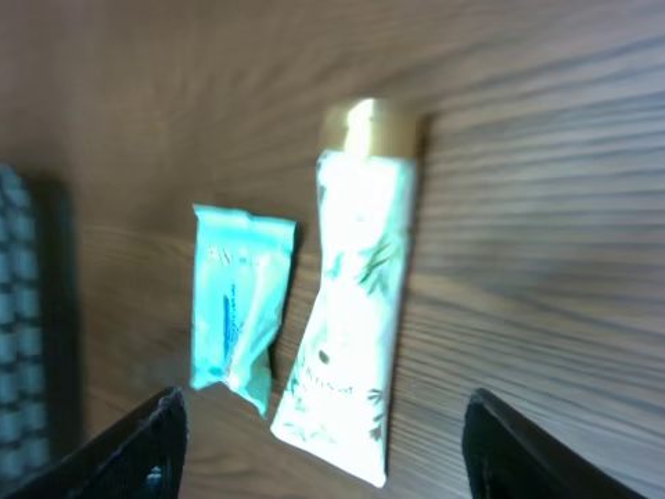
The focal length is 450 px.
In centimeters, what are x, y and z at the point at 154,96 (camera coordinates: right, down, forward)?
(-14.4, -12.4, 36.0)

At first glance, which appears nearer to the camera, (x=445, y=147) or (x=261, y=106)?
(x=445, y=147)

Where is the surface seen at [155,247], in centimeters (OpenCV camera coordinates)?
(-14.8, -0.2, 37.2)

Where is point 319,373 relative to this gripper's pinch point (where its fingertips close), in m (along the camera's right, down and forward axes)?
(-0.005, 0.032, 0.146)

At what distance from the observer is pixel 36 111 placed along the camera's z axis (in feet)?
1.549

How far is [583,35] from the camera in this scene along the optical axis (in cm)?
19.5

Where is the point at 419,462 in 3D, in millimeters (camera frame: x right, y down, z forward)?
(49, 120, 254)

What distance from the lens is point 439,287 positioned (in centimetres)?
23.9

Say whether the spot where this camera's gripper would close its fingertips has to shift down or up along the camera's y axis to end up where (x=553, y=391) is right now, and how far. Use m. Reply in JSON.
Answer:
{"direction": "down", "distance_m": 0.032}

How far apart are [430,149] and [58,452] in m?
0.461

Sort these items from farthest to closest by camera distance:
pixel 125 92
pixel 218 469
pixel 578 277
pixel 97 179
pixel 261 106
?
pixel 97 179 → pixel 125 92 → pixel 218 469 → pixel 261 106 → pixel 578 277

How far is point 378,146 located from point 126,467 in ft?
0.536

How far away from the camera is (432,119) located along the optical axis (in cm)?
23.5

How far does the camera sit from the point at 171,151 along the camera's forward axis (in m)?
0.353

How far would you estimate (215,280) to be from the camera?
30.1cm

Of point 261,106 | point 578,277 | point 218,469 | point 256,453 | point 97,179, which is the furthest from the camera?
point 97,179

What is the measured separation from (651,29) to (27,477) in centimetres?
55.5

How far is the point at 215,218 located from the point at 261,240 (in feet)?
0.156

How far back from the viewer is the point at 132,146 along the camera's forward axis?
380 mm

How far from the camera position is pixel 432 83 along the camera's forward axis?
233 millimetres

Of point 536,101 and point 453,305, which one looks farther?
point 453,305

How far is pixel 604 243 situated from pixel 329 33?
0.187 meters

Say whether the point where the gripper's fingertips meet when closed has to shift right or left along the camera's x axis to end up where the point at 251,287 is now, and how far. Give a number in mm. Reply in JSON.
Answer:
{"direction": "left", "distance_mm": 48}

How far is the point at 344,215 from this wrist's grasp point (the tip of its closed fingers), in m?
0.130

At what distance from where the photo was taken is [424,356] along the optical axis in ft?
0.811

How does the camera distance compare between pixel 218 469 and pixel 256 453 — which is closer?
pixel 256 453

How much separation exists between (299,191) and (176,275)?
141 mm
